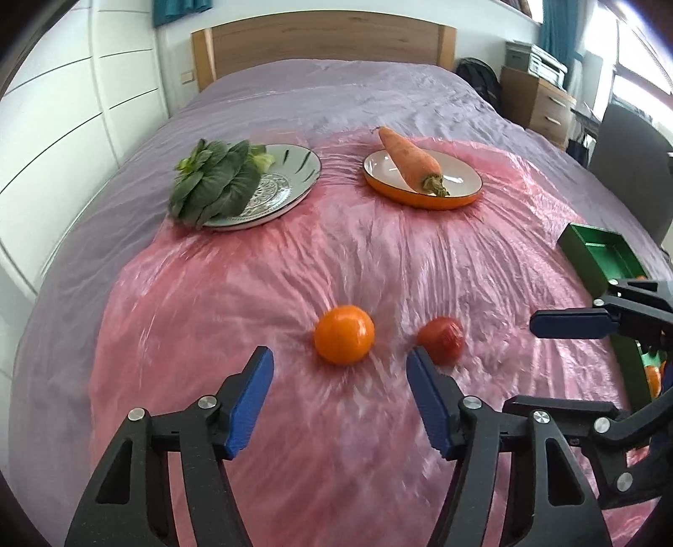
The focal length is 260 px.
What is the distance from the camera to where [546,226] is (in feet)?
0.82

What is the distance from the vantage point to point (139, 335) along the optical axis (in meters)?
0.15

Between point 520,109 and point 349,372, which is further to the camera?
point 520,109

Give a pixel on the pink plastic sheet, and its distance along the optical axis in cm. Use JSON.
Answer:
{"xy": [295, 463], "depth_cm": 12.1}

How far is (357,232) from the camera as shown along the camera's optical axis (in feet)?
0.80

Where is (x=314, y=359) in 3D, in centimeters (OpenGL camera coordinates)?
(-1.5, -5.0, -16.6)

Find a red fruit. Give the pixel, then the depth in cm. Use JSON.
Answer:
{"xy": [441, 340], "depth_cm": 15.9}

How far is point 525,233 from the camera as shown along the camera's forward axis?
0.795 feet

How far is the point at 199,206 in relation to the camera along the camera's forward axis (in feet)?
0.76

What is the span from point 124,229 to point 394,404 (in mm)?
378

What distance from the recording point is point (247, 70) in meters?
0.85

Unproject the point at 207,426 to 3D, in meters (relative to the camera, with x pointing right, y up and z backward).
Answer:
(-0.040, -0.044, -0.063)

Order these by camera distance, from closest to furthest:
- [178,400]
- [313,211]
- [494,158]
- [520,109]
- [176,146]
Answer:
[178,400]
[313,211]
[494,158]
[176,146]
[520,109]

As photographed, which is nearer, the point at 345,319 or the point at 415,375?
the point at 415,375

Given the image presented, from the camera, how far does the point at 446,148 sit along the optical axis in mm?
362

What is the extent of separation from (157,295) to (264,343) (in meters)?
0.11

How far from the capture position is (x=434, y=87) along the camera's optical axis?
85.0cm

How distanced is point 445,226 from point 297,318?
0.608 ft

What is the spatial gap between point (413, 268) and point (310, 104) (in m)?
0.61
